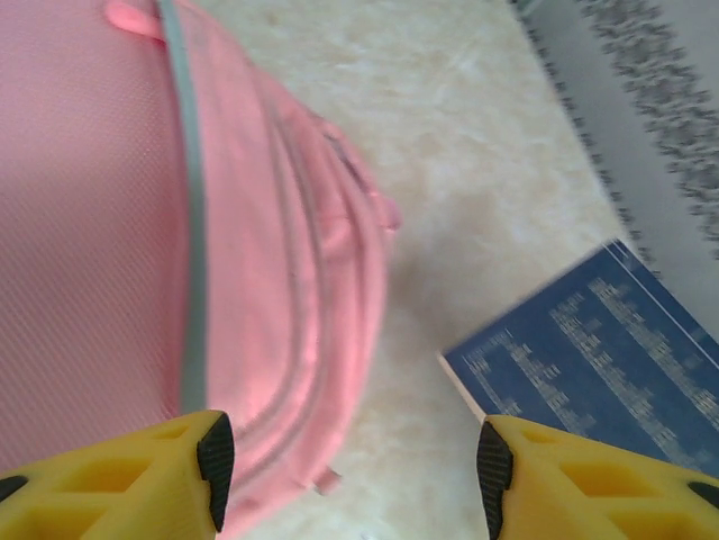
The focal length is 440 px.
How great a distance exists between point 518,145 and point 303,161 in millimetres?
342

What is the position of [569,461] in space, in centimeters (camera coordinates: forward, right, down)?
(7.1, 3.5, 3.0)

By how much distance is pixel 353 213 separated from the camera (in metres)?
0.235

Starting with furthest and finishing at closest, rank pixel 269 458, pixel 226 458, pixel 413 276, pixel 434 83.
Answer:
pixel 434 83
pixel 413 276
pixel 269 458
pixel 226 458

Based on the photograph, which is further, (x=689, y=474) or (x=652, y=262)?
(x=652, y=262)

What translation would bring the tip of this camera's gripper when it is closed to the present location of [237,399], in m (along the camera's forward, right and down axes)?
(0.072, -0.044, 0.013)

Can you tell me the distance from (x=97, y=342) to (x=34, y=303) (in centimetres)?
2.2

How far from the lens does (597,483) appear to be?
0.237 ft

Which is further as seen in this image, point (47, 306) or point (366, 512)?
point (366, 512)

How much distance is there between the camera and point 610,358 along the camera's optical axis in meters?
0.241

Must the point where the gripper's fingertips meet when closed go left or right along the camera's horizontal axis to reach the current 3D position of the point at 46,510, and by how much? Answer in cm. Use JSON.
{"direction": "left", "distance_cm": 4.2}

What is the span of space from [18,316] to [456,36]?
514mm

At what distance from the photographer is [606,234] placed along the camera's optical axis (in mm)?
506

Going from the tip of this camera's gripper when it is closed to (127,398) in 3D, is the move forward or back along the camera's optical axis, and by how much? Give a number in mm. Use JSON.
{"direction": "forward", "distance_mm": 52}

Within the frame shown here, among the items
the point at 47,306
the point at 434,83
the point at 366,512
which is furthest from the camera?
the point at 434,83

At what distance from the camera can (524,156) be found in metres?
0.483

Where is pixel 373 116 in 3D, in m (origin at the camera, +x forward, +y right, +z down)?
(0.397, 0.019, -0.141)

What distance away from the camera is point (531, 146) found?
19.54 inches

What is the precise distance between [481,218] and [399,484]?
9.68 inches

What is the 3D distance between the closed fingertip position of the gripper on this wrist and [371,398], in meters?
0.217

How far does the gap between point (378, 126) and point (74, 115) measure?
27.5cm

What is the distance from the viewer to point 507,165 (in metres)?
0.463

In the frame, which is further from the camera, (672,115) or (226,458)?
(672,115)

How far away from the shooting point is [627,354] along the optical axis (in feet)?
0.789

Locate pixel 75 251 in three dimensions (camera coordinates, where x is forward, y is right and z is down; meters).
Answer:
(0.151, -0.095, -0.008)

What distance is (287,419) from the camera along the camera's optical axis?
0.177 m

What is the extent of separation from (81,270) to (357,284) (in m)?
0.124
